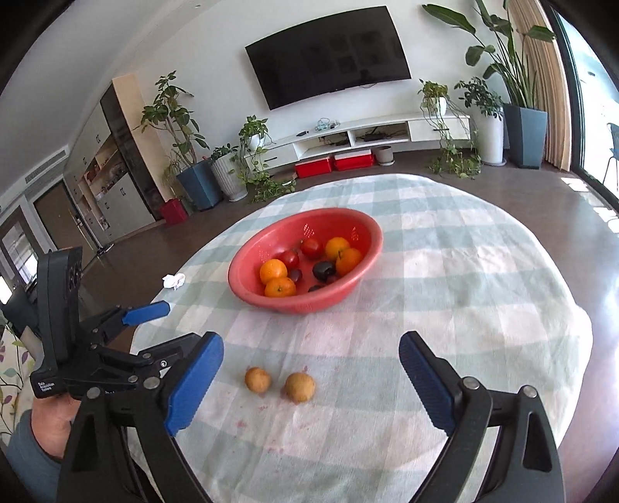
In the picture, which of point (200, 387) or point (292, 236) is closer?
point (200, 387)

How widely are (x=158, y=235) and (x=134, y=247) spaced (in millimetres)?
562

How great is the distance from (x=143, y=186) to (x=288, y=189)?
225.6 cm

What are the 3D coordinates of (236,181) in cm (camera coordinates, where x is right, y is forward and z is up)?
(-76.2, 224.6, 90.1)

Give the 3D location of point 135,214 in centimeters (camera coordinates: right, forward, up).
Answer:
(-277.9, 294.8, 85.5)

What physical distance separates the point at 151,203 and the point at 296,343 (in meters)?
3.529

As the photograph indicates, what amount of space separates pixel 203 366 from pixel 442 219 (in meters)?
0.379

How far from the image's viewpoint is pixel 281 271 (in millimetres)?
313

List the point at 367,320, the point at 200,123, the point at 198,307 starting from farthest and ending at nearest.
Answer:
the point at 200,123, the point at 198,307, the point at 367,320

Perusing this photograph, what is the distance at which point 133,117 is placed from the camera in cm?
188.7

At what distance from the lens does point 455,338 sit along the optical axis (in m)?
0.189

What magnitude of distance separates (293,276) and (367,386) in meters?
0.173

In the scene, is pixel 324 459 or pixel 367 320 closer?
pixel 324 459

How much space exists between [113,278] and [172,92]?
225.2 centimetres

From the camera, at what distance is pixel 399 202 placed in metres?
0.412

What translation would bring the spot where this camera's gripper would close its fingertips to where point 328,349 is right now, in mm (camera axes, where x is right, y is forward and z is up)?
(18, 104, -46)

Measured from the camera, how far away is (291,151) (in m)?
1.943

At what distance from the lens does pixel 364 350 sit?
0.219m

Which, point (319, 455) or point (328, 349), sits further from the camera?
point (328, 349)

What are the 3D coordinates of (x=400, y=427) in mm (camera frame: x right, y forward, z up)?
(73, 149, -128)

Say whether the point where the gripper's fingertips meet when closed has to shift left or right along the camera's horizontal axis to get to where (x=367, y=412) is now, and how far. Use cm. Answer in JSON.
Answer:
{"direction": "right", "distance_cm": 4.7}

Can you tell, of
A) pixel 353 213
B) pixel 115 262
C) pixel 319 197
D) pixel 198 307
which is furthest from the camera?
pixel 115 262

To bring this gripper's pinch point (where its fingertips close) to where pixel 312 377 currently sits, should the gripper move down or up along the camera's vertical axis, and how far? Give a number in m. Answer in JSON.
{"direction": "down", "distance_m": 0.069}

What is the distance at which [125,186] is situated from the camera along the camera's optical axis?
2621mm

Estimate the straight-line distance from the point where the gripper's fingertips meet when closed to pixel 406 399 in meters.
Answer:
0.115

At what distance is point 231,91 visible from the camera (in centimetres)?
184.0

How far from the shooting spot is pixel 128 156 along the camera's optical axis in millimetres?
2283
